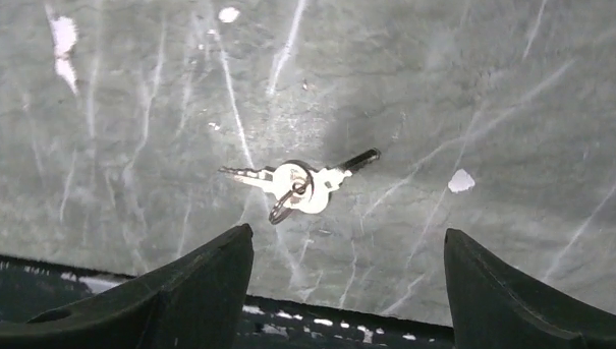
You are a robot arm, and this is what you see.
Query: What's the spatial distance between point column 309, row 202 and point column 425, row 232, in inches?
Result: Approx. 2.0 in.
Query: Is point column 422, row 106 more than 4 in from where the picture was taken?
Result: Yes.
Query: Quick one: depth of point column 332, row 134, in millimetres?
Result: Approx. 173 mm.
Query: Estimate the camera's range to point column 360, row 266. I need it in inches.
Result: Approx. 7.7 in.
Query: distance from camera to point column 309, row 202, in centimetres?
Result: Approx. 19.0 cm.
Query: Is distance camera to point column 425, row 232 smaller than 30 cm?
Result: Yes.
